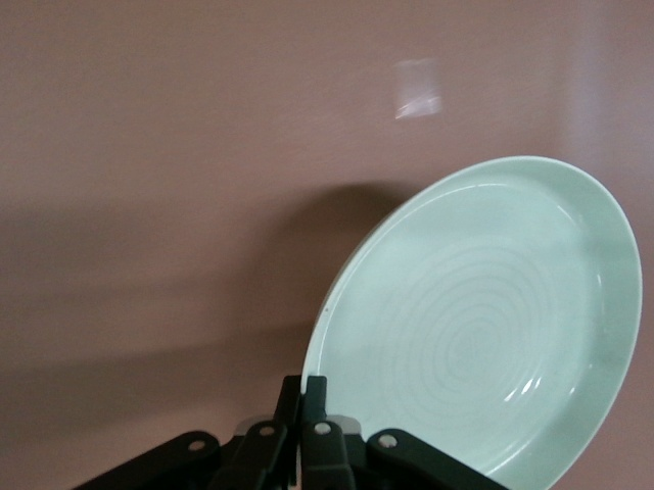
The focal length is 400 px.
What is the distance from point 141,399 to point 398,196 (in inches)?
6.94

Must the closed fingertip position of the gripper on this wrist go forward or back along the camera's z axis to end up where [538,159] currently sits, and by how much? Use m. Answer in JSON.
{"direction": "back", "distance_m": 0.018}

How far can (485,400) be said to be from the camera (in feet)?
0.619

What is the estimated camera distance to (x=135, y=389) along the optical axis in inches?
7.96

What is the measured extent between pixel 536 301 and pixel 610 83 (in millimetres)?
178

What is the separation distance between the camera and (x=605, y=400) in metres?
0.193

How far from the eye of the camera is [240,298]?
211 mm

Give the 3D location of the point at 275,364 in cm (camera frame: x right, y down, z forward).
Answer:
(-3.1, 6.5, 22.3)

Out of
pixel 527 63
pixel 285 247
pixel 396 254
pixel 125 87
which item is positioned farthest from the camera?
pixel 527 63

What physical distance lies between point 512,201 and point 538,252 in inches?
1.21

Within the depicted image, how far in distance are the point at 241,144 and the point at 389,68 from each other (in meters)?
0.090

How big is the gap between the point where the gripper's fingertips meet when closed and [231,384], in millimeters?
70

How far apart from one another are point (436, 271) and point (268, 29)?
14.1 cm

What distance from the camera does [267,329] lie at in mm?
218

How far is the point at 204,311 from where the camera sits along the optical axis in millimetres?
206

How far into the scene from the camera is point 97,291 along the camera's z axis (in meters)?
0.189

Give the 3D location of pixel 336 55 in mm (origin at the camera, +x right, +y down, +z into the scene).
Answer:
(3, -100, 203)

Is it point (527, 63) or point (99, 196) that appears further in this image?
point (527, 63)

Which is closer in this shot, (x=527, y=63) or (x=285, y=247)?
(x=285, y=247)

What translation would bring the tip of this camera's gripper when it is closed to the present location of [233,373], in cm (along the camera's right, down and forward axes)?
(-4.3, 0.6, 5.2)

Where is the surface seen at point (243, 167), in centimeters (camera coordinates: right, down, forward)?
(-4.4, -4.1, 19.9)

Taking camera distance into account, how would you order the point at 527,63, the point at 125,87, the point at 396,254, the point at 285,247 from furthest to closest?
the point at 527,63, the point at 285,247, the point at 125,87, the point at 396,254

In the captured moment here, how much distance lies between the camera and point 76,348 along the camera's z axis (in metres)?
0.191

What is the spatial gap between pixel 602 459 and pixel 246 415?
30.0 centimetres

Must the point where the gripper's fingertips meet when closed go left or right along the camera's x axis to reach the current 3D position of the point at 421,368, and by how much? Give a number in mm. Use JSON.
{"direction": "right", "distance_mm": 50}

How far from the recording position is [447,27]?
21.9 cm

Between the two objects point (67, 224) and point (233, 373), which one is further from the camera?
point (233, 373)
